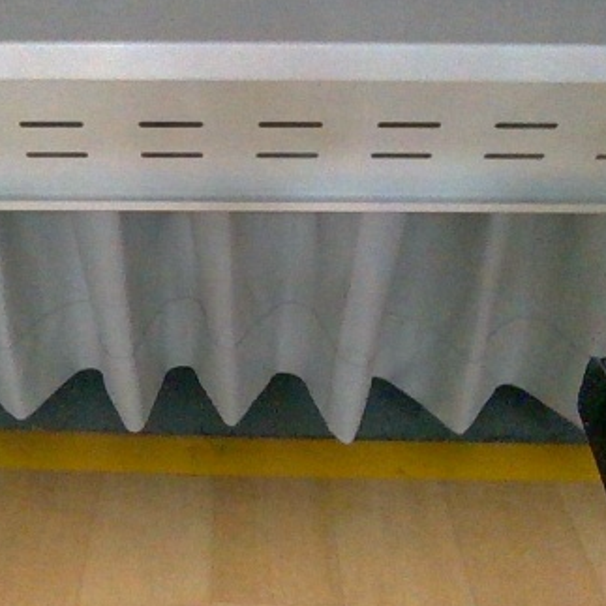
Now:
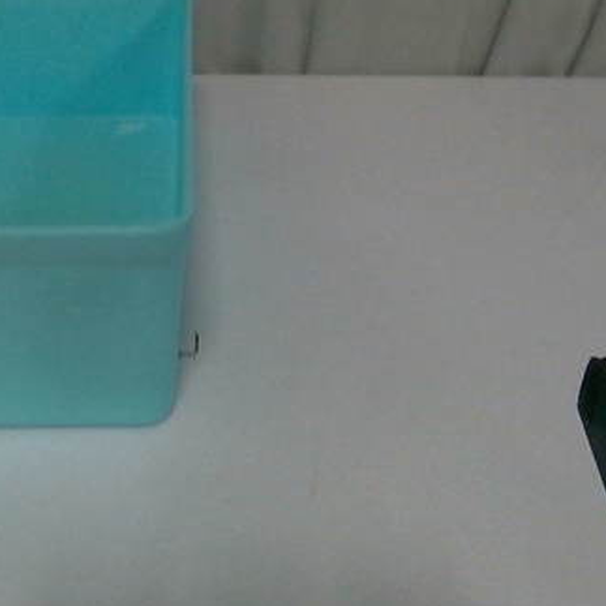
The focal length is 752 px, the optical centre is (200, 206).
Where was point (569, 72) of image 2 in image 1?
hidden
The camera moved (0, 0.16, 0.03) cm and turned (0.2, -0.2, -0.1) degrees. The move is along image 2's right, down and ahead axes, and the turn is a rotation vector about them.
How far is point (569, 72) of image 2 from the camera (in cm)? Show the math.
Match in image 1: hidden, so can't triangulate
Estimated depth: about 64.1 cm
